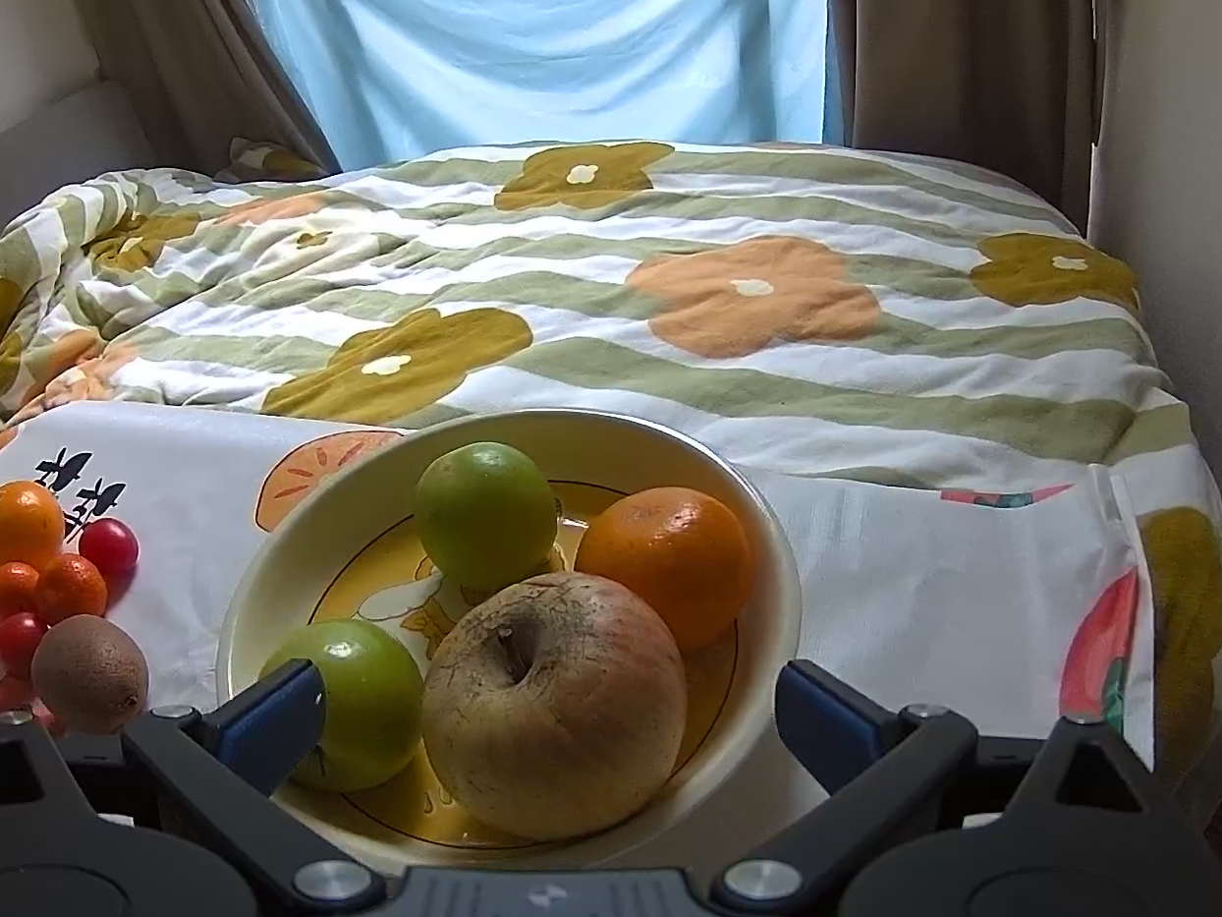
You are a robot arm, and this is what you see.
If one sentence says the kiwi is not left of centre and another says the kiwi is not right of centre, which sentence is correct, the first or the second?
Answer:
the second
If the image is split into two equal columns numbered 0 and 1 from the left, which holds the yellow bowl at (346, 552), column 0 or column 1?
Answer:
column 0
If a marble started at the kiwi and rolled straight toward the right edge of the photo, would it cross the photo's centre line?
Answer:
yes
